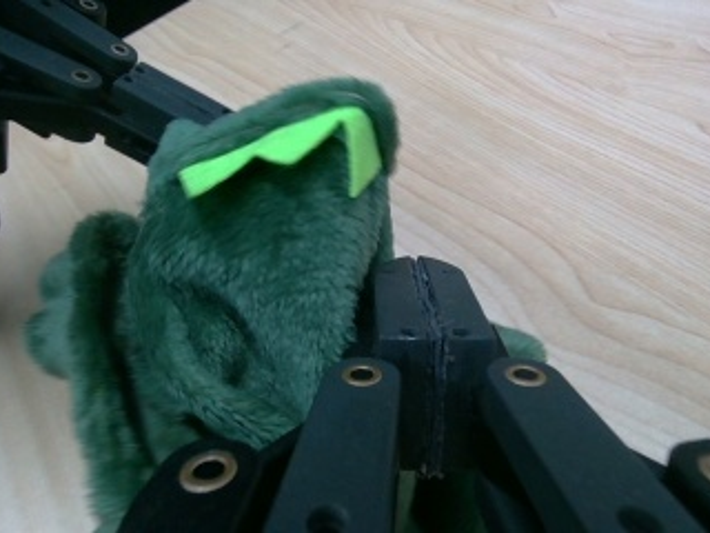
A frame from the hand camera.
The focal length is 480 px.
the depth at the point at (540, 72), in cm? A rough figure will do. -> The camera is 27 centimetres from the point at (540, 72).
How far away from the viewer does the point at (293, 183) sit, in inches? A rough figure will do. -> The camera is 4 inches from the point at (293, 183).
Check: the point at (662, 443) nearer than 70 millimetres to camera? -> No.
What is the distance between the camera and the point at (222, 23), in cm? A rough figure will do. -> Roughly 41 centimetres.
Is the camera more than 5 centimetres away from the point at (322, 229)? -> Yes.
